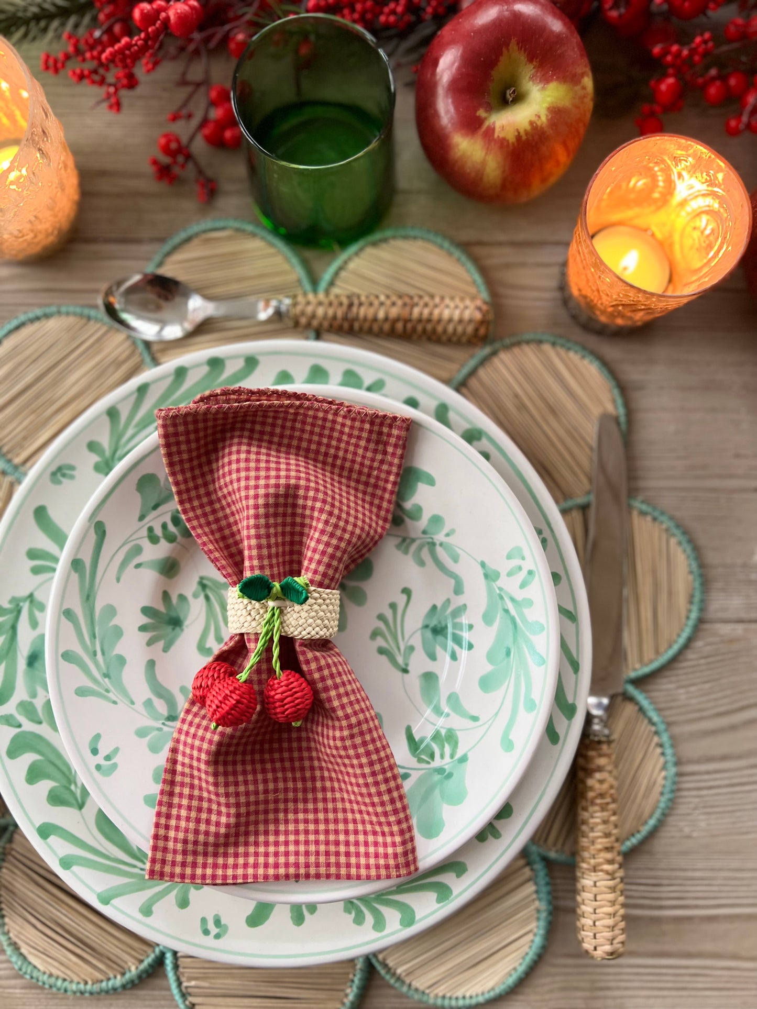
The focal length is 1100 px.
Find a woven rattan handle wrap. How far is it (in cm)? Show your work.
Location: (600, 851)
Edges: (591, 735), (602, 957)
Size in pixels = √((602 − 591)² + (957 − 735)²) = 222 px
Actual size ≈ 9.3 cm
Depth = focal length × actual size ÷ size in pixels = 1100 × 9.3 ÷ 222 = 46.1 cm
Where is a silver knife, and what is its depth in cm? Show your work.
Location: (604, 688)
Edges: (600, 958), (607, 414)
Size in pixels = √((607 − 600)² + (958 − 414)²) = 544 px
Actual size ≈ 23.2 cm
Depth = focal length × actual size ÷ size in pixels = 1100 × 23.2 ÷ 544 = 46.9 cm
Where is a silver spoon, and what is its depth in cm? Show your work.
Location: (318, 313)
Edges: (100, 301), (491, 319)
Size in pixels = √((491 − 100)² + (319 − 301)²) = 391 px
Actual size ≈ 17.5 cm
Depth = focal length × actual size ÷ size in pixels = 1100 × 17.5 ÷ 391 = 49.2 cm
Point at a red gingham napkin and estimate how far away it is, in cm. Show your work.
Location: (284, 530)
Edges: (284, 392), (284, 877)
Size in pixels = 877 − 392 = 485 px
Actual size ≈ 19.0 cm
Depth = focal length × actual size ÷ size in pixels = 1100 × 19.0 ÷ 485 = 43.1 cm
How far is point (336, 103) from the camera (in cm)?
49.1
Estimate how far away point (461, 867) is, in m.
0.440
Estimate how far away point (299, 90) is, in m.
0.484
